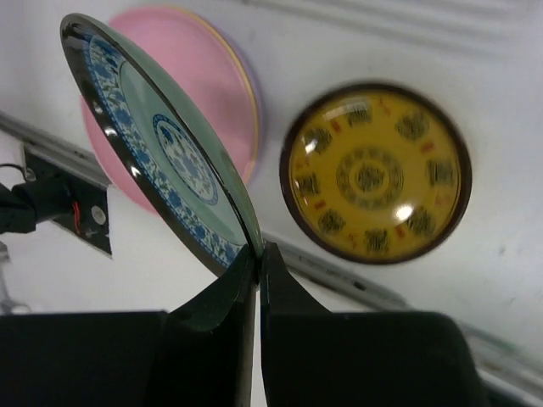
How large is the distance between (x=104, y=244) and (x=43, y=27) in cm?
29.7

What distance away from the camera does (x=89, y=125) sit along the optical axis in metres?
0.39

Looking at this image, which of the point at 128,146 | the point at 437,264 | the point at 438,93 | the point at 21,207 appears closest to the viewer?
the point at 128,146

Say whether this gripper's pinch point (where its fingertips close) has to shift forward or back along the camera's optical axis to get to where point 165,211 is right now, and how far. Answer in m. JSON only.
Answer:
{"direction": "forward", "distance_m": 0.059}

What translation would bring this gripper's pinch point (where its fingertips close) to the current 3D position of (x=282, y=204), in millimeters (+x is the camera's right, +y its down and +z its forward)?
(14, -20, 175)

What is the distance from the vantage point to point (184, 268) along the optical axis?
0.43 m

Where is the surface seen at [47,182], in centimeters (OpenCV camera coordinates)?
(-33.2, -3.4, 48.7)

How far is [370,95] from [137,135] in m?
0.16

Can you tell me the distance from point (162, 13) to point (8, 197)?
1.062ft

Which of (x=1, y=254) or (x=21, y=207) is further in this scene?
(x=1, y=254)

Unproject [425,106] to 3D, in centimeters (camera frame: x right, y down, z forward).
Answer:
(10.2, -6.7, 22.4)

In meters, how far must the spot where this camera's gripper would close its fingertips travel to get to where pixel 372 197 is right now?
0.15

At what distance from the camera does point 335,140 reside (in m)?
0.26

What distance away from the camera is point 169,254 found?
436 millimetres

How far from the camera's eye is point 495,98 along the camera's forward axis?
21.2 cm

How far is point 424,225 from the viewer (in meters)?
0.25

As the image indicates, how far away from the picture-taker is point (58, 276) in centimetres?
63.5

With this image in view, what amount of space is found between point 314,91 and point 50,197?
42.1cm

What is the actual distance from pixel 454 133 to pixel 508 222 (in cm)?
7.7

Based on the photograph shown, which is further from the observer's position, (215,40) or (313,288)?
(313,288)

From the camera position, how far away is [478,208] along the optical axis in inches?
9.41

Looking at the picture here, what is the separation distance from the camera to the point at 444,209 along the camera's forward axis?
0.781 feet

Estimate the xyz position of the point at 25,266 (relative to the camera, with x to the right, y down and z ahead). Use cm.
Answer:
(-52.7, 12.9, 70.4)

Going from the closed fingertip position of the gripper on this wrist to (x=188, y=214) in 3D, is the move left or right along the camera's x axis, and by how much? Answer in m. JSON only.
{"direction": "left", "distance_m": 0.047}

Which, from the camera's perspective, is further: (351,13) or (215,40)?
(215,40)

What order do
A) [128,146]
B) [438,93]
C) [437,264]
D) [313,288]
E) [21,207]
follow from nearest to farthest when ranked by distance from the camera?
[128,146], [438,93], [437,264], [313,288], [21,207]

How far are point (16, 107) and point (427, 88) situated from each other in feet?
1.85
